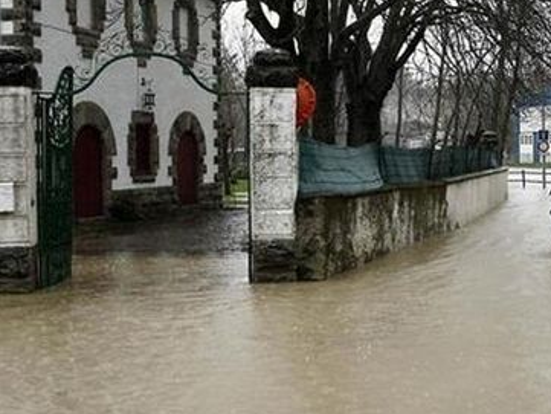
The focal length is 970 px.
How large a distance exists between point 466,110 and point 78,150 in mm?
26732

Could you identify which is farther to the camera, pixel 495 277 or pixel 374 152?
pixel 374 152

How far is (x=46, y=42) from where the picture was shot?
2256cm

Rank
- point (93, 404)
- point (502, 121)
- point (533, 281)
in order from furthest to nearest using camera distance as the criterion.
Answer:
point (502, 121) → point (533, 281) → point (93, 404)

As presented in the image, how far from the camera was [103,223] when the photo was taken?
24429mm

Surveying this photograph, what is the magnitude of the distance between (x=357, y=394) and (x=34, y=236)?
6.95 meters

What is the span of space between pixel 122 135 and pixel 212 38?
7313 mm

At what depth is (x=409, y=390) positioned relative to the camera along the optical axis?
24.8ft

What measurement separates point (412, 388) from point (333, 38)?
14.8 meters

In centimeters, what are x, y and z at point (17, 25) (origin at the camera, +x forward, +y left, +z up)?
(2149, 535, 383)

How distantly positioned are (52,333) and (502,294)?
5519 millimetres

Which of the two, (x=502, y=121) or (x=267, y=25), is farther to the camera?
(x=502, y=121)

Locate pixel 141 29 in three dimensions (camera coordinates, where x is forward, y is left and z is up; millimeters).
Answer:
(26687, 3517, 4718)

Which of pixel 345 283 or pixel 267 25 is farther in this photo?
pixel 267 25

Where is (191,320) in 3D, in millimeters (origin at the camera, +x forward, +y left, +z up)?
(10910, 893, -1229)

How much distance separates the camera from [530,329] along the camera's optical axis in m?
9.85

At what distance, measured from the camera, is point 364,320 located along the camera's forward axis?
10731mm

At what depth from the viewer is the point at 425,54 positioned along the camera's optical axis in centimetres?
2620

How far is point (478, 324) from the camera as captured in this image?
1026cm

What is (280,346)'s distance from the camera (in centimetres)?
941

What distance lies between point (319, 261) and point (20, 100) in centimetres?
443

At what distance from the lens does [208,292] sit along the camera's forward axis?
42.5ft

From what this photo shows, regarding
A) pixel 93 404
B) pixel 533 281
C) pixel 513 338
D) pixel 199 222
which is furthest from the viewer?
pixel 199 222
